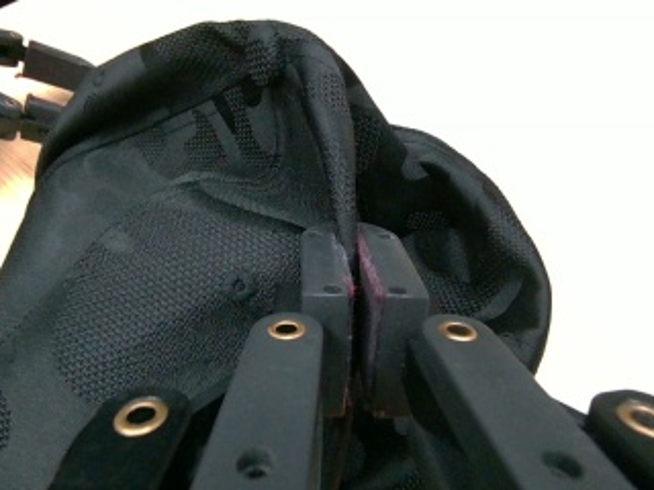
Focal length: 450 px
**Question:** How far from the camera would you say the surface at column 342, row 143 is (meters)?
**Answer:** 0.102

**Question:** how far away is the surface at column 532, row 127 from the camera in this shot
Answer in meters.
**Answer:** 0.247

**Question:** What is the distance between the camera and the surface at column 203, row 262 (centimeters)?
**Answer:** 10.0

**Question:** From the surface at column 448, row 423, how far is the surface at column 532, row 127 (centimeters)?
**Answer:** 22.8

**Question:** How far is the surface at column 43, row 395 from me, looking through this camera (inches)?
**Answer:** 3.6

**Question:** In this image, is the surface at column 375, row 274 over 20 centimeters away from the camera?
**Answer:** no

